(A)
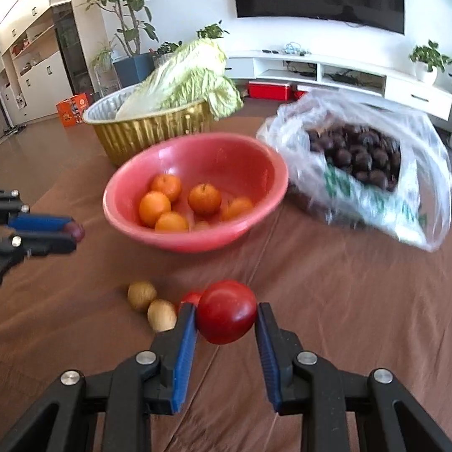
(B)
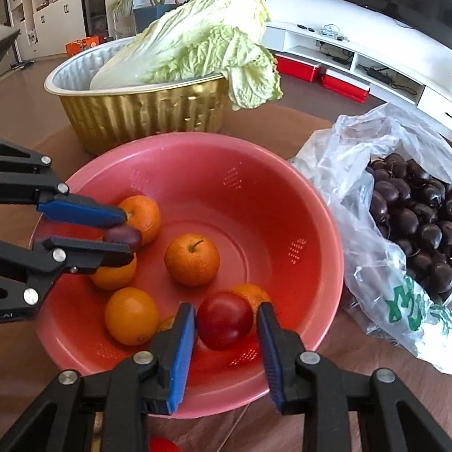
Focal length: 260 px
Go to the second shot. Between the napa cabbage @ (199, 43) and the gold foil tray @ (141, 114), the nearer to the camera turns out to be the napa cabbage.
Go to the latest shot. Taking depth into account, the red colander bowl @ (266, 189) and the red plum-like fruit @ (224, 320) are ten centimetres apart.
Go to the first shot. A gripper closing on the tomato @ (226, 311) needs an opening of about three centimetres.
